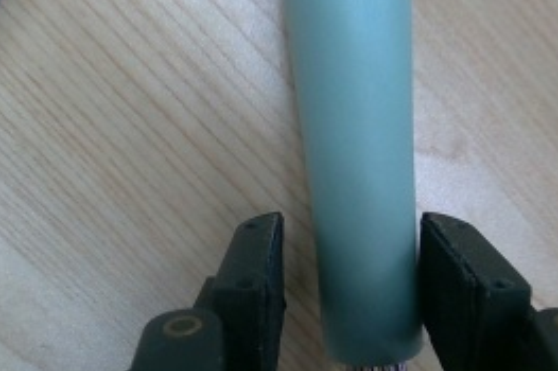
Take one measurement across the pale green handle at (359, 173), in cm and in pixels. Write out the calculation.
True size ≈ 1.9 cm
Opposite edges: (309, 175), (413, 172)
Size in the image = √((413 − 309)² + (175 − 172)²) = 104 px
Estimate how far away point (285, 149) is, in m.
0.108
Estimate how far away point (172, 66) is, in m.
0.102
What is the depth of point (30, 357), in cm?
11.1
